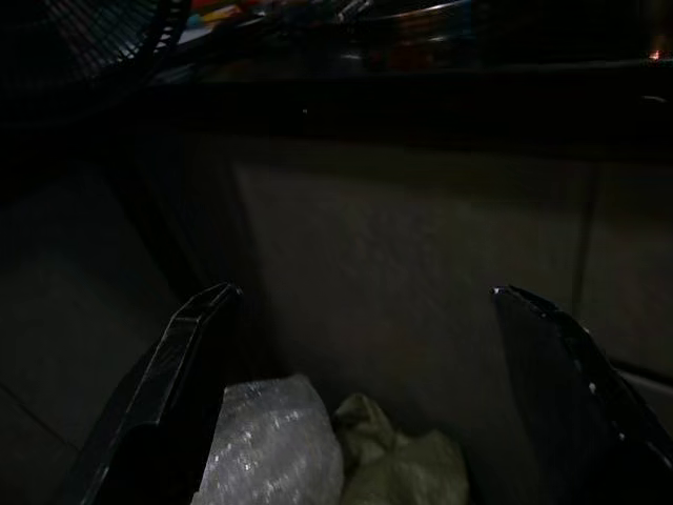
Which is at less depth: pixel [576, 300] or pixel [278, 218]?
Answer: pixel [576, 300]
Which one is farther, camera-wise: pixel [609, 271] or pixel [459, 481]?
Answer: pixel [459, 481]
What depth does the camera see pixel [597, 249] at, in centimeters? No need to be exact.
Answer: 28 cm
